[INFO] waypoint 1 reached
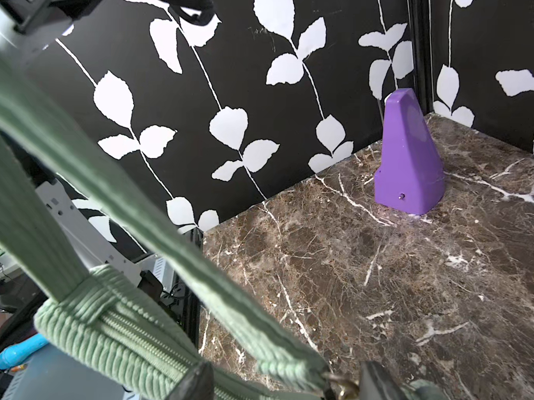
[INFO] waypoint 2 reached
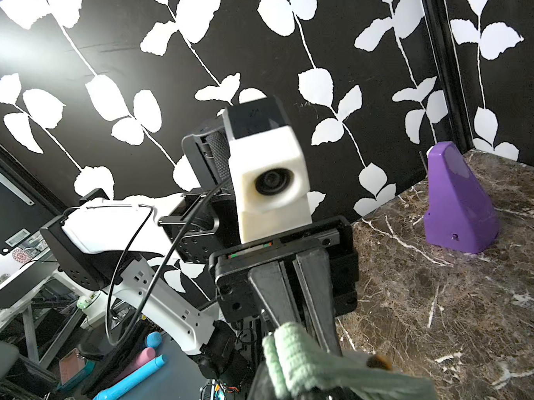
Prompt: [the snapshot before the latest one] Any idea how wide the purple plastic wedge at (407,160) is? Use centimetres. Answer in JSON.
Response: {"estimate_cm": 10.3}

